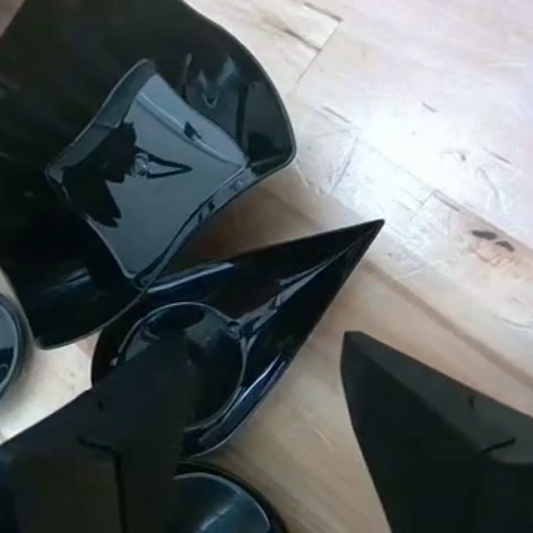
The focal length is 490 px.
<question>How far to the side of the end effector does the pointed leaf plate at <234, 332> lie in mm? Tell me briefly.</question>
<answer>Approximately 6 millimeters to the left.</answer>
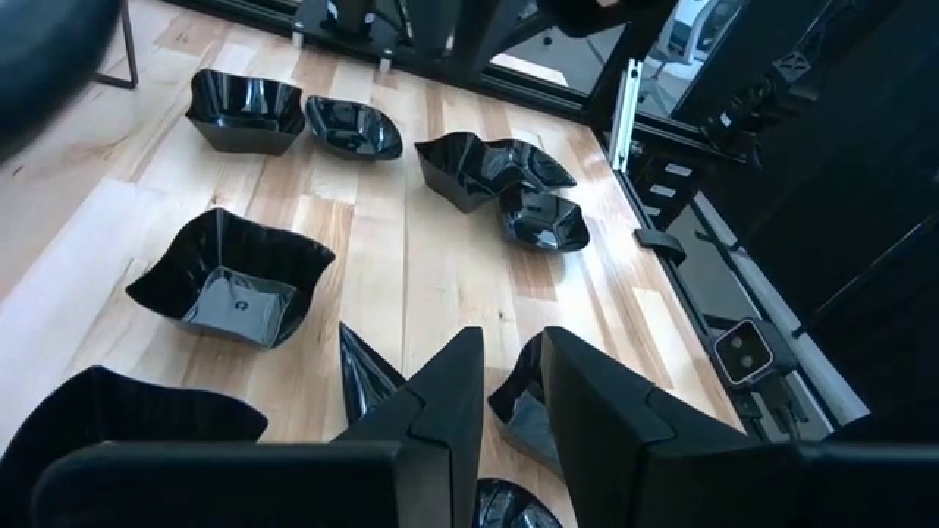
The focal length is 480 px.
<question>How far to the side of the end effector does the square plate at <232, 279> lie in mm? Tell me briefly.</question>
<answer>Approximately 169 millimeters to the left.</answer>
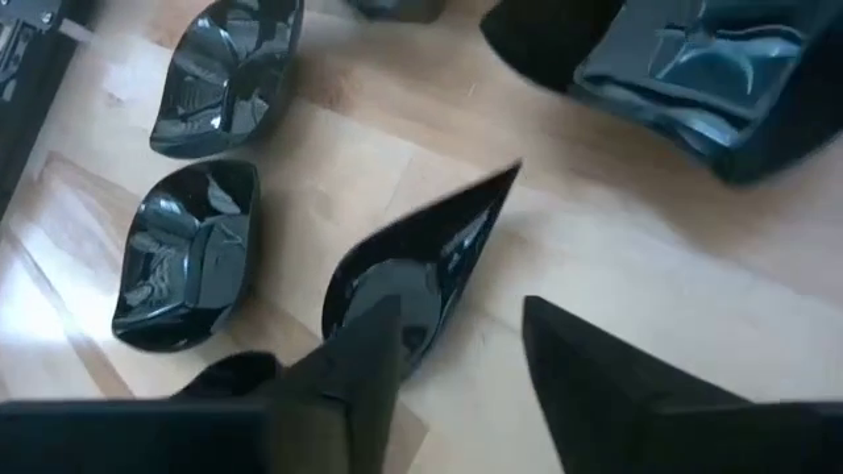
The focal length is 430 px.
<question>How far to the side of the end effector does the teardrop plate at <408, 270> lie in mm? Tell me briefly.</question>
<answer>Approximately 14 millimeters to the left.</answer>
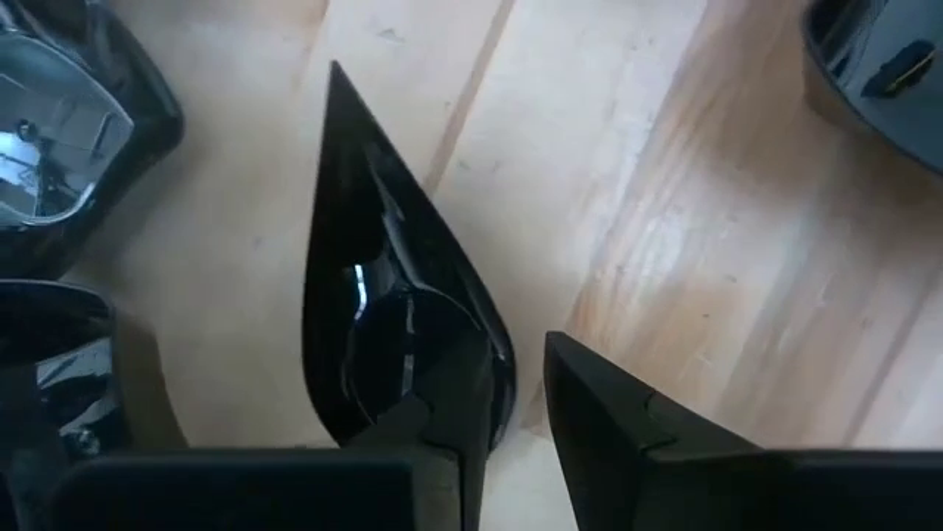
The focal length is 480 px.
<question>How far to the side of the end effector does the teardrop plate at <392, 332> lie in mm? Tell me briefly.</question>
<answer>Approximately 28 millimeters to the left.</answer>
